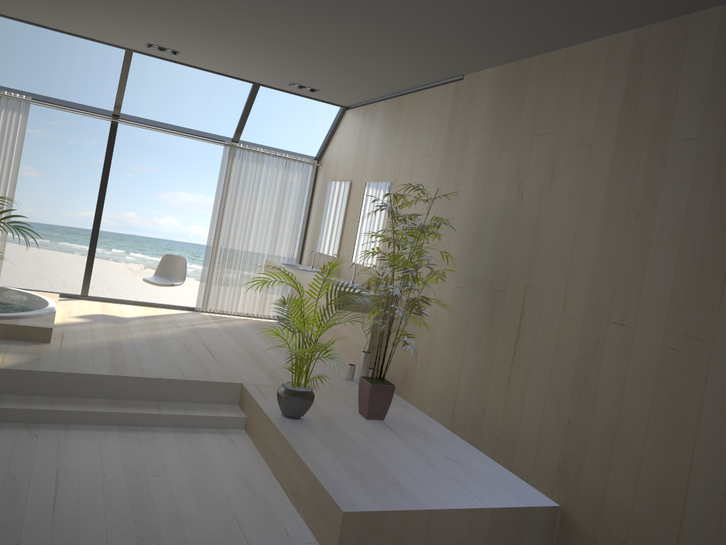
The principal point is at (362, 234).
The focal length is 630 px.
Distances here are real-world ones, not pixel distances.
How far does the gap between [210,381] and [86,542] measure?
197cm

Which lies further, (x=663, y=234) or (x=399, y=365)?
(x=399, y=365)

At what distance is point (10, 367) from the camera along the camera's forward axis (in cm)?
425

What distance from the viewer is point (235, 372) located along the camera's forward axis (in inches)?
204

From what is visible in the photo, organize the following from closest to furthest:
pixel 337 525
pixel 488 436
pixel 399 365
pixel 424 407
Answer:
pixel 337 525
pixel 488 436
pixel 424 407
pixel 399 365

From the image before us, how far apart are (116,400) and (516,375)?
2.80 meters

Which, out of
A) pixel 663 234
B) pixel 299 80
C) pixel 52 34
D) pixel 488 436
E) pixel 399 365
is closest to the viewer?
pixel 663 234

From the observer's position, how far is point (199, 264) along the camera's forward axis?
57.5 ft

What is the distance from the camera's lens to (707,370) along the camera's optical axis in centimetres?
289

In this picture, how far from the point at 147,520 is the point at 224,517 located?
0.38 metres

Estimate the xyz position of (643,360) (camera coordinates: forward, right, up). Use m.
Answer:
(3.21, 1.43, -0.64)

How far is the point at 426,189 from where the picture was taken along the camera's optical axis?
5.50m

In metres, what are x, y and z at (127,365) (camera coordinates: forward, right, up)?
(4.81, -1.80, -1.00)

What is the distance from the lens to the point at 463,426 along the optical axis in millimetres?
4483

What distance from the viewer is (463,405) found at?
14.8 feet

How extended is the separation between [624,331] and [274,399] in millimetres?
2492

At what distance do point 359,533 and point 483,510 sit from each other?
0.72 m

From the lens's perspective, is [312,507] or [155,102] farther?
[155,102]

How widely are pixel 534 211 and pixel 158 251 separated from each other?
14.7 meters

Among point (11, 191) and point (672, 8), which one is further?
point (11, 191)

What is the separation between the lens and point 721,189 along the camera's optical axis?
2.97 meters

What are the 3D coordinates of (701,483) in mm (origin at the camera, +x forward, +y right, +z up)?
(2829, 1526, -1120)

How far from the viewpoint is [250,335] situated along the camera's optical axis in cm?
680
